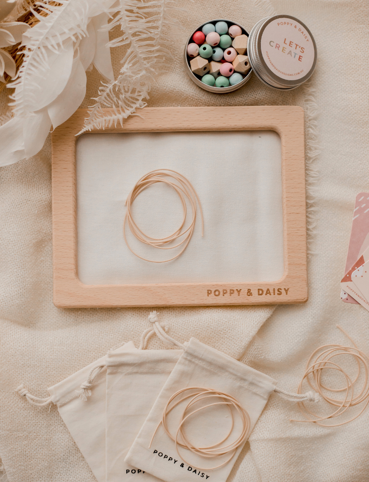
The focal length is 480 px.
Question: How long would a straight line from the wooden frame located at <183, 291> to the round metal tin located at <281, 51> be? Measure in centimeters.
Answer: 22.6 cm

Question: I want to know how far the spot at pixel <220, 326> is from the camera. Measure in centimeters.
Answer: 43.6 cm

Question: Depth estimate for the round metal tin located at <281, 51>, please. Measure in centimeters.
Answer: 41.7 cm

Question: From where this photo was taken, how far away is the wooden frame located at <183, 291>? Measure in centimeters.
Answer: 42.8 cm

Question: I'm wondering how far the spot at pixel <220, 326> is from the spot at pixel <5, 244>. Measure in centimeters.
Answer: 21.0 cm

